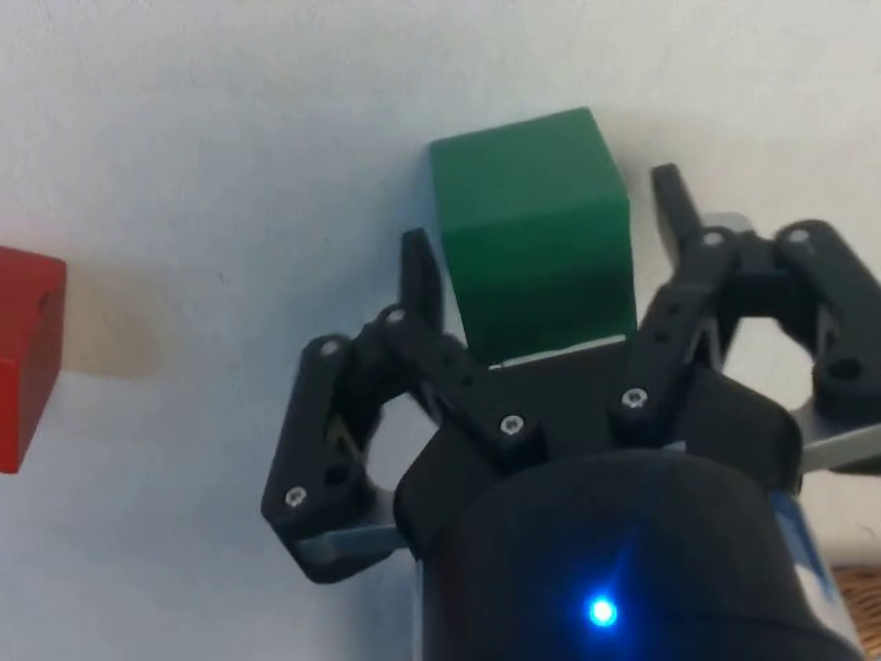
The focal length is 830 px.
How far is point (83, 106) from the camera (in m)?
0.24
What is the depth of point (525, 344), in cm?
23.0
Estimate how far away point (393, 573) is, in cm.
38.9
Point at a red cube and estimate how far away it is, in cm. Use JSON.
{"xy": [21, 358], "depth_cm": 23.3}
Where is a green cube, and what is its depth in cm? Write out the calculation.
Position in the image: (530, 205)
Endpoints: (444, 255), (627, 216)
Size in pixels = sqrt((627 - 444)**2 + (255 - 216)**2) = 187 px
Real size ~ 4.6 cm
Distance = focal length * real size / size in pixels = 830 * 4.6 / 187 = 20.4 cm
